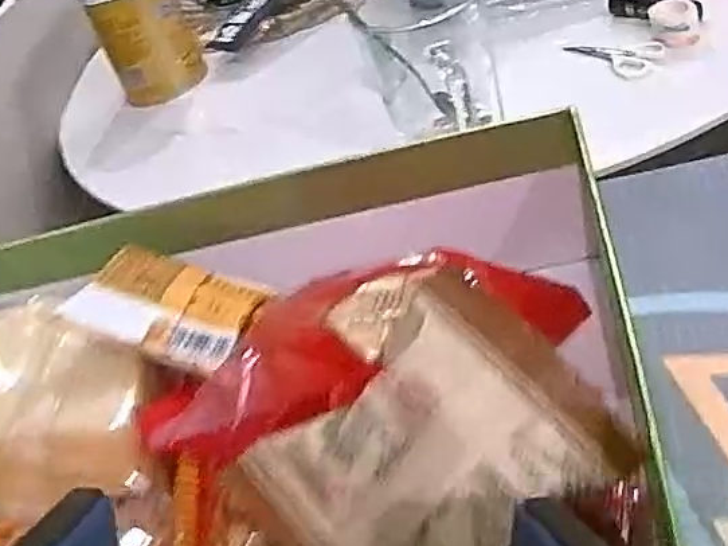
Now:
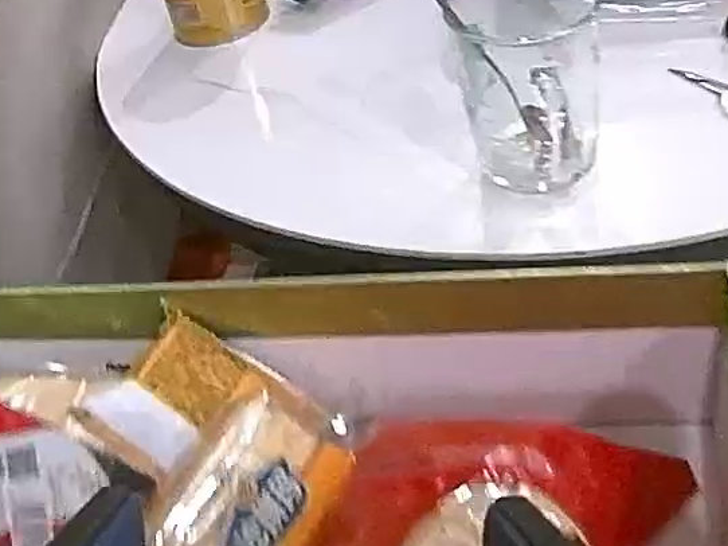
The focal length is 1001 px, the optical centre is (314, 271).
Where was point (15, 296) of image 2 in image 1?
[3, 252]
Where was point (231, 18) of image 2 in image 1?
[174, 76]
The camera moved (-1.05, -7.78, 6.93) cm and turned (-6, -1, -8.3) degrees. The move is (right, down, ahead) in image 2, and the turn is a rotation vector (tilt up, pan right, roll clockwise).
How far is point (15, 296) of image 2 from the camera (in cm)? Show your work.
In image 1: (3, 252)
Lens distortion: too large to triangulate
Depth: about 33.6 cm
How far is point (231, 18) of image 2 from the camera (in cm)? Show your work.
In image 1: (174, 76)
Lens distortion: small
Corrected for the turn = (174, 76) rotated by (6, 1, 8.3) degrees = (226, -52)
Disparity in y = -52 - 18 = -70 px
Pixels from centre = -52 - 271 = -323 px
Depth = (focal length * move down - pixels from centre * move ahead) / disparity = (1001 * (-7.78) - (-323) * 6.93) / (-70) = (-7787.78 - (-2238.39)) / (-70) = -5549.39 / (-70) = 79.3 cm
